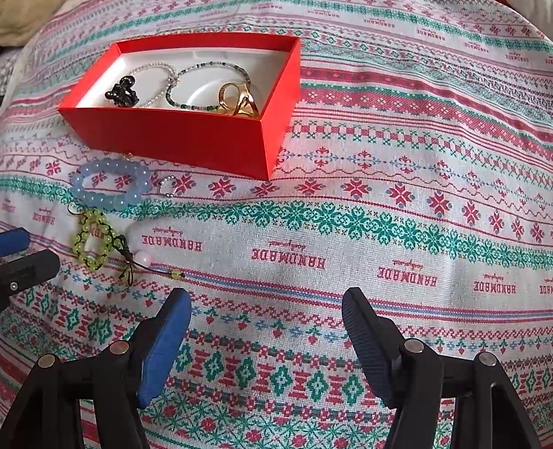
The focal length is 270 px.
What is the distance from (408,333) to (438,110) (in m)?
0.183

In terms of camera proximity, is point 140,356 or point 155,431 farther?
point 155,431

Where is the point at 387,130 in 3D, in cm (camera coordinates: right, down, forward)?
(8.6, -7.2, 18.9)

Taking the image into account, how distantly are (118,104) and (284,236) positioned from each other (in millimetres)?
161

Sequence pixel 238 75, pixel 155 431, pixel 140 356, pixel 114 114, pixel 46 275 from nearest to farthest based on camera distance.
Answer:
pixel 140 356
pixel 155 431
pixel 46 275
pixel 114 114
pixel 238 75

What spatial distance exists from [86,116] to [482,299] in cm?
30.7

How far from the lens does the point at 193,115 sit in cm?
13.6

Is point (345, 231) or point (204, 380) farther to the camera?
point (345, 231)

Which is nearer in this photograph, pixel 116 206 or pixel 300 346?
pixel 300 346

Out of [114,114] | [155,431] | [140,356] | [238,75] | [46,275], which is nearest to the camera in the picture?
[140,356]

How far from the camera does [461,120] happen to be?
0.611ft

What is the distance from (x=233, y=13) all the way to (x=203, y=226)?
29.0 centimetres

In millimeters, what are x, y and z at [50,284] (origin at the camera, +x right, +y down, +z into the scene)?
(-164, 44, 144)

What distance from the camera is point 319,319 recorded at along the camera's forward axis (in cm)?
13.6

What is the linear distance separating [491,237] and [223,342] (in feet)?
0.623

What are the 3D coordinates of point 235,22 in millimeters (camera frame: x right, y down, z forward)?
(-46, -233, 249)

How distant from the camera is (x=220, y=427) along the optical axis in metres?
0.103

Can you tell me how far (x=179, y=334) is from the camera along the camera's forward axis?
0.301ft

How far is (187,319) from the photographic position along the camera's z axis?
0.331 feet

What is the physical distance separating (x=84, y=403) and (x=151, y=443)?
0.176ft

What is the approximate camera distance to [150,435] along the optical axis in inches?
3.87

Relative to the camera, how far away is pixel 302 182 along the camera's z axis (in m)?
0.174

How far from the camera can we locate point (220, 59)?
0.591 feet
